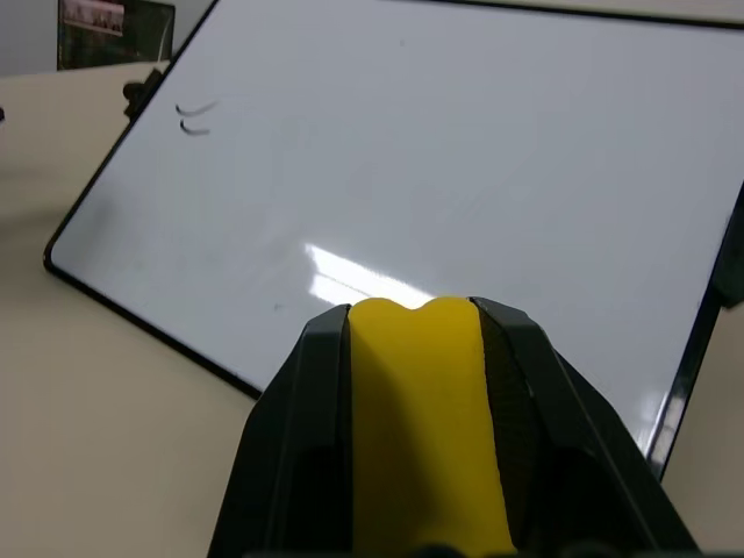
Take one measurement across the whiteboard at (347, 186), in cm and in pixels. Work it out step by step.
Actual span ≈ 28.1 cm
Edge pixels: (114, 152), (720, 243)
Span in the image = sqrt((720 - 114)^2 + (243 - 152)^2) = 613 px
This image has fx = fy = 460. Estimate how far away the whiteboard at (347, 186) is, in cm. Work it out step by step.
Distance = focal length * actual span / span in the image = 460 * 28.1 / 613 = 21.1 cm
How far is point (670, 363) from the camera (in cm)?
13.9
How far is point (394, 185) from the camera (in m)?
0.191
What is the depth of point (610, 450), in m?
0.060
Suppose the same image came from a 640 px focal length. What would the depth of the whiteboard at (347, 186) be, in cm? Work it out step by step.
Distance = focal length * actual span / span in the image = 640 * 28.1 / 613 = 29.3 cm
